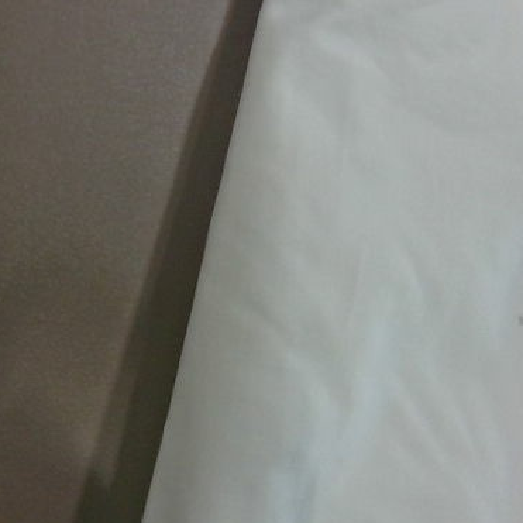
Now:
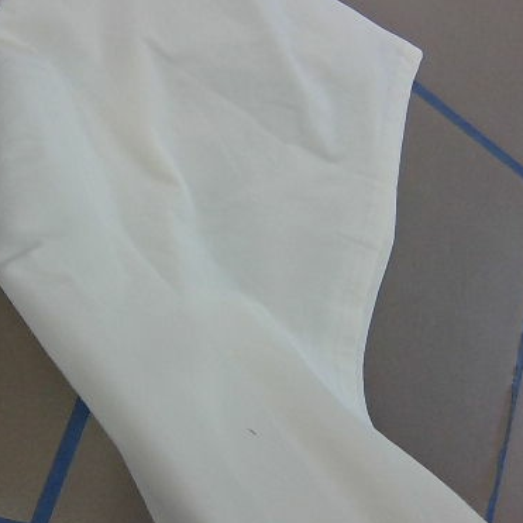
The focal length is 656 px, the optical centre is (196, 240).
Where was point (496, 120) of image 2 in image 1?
out of view
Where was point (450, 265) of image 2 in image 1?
out of view
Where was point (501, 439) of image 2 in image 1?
out of view
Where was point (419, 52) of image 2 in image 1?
out of view
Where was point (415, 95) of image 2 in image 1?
out of view
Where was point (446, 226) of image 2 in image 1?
out of view
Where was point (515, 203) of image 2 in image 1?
out of view
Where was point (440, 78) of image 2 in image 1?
out of view
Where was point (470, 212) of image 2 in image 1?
out of view
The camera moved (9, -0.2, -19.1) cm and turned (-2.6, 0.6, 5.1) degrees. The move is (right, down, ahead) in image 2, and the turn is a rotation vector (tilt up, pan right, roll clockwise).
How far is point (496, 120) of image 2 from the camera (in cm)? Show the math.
In image 1: out of view, so can't triangulate
Depth ≈ 59.8 cm
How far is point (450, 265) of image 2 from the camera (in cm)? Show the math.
In image 1: out of view, so can't triangulate
Depth ≈ 55.2 cm
